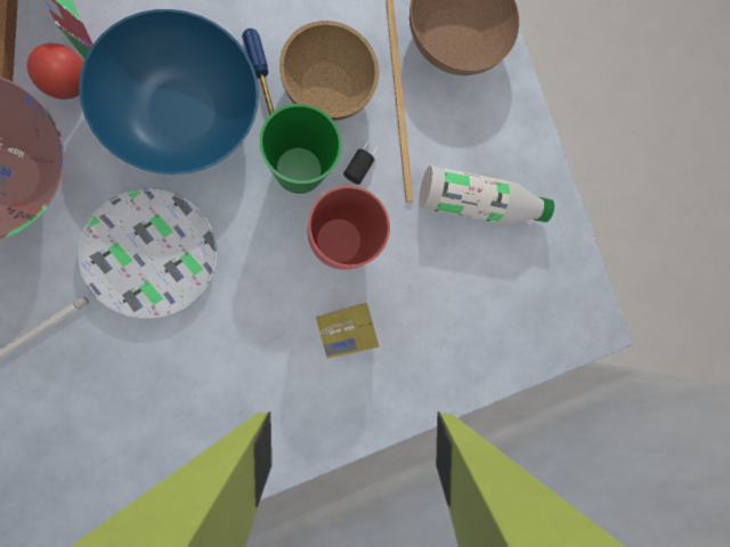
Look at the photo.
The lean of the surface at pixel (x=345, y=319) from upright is 57°.
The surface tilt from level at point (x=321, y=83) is 0°.
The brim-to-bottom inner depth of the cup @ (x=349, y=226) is 10 cm.
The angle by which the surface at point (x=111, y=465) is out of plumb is 90°.
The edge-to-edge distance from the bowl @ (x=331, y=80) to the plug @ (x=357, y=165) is 4 cm.
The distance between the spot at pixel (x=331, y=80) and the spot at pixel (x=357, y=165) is 12 cm.
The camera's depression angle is 80°.
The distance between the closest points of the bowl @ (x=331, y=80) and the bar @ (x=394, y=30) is 4 cm.
